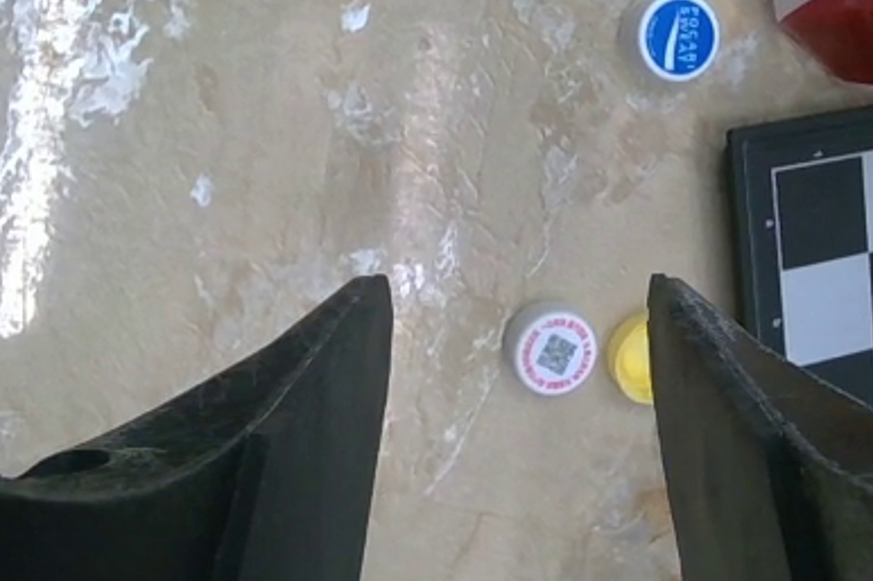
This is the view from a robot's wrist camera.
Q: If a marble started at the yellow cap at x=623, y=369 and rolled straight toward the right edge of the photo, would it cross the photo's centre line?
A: No.
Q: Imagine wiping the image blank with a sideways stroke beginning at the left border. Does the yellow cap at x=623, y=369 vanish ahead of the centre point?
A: No.
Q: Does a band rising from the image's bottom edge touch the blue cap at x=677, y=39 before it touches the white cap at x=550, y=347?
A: No.
